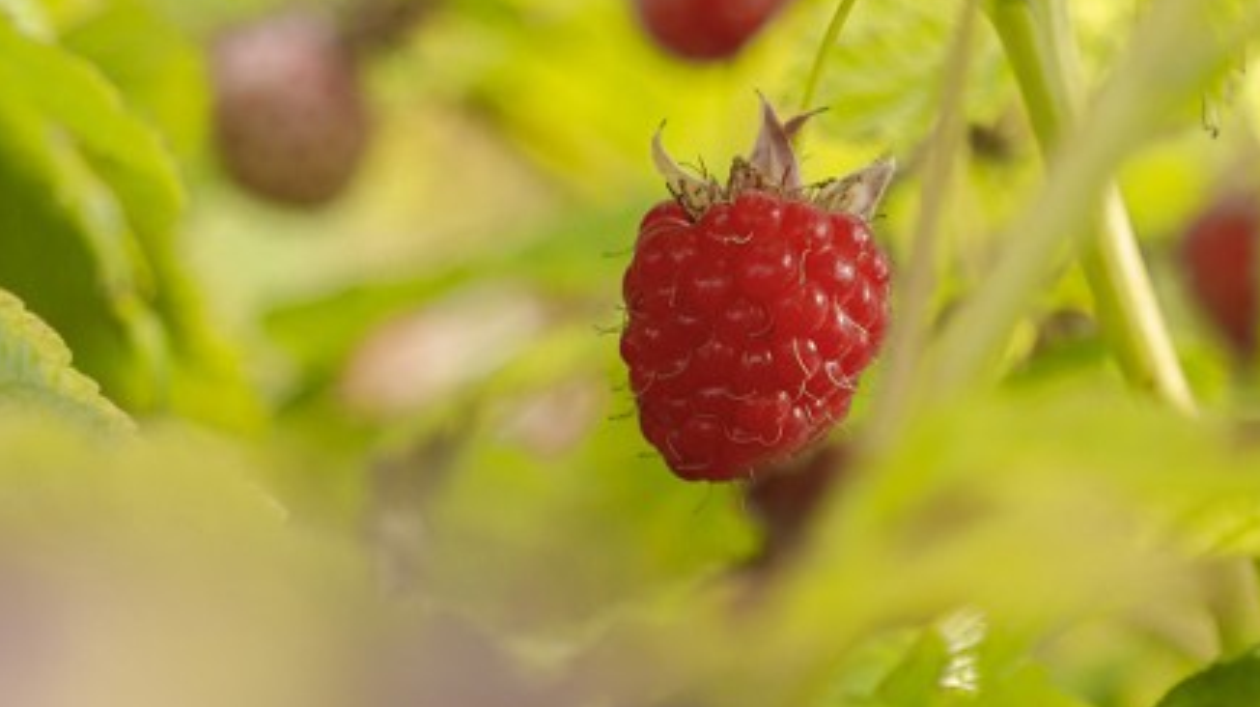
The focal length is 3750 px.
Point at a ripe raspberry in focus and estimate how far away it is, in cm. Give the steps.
Position in the image: (751, 308)
Edge pixels: (699, 479), (800, 120)
Span in pixels = √((800 − 699)² + (479 − 120)²) = 373 px
True span ≈ 2.4 cm
Depth = focal length × true span ÷ span in pixels = 3750 × 2.4 ÷ 373 = 24.1 cm
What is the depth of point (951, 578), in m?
0.16
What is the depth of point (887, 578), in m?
0.16
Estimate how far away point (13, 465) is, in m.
0.17
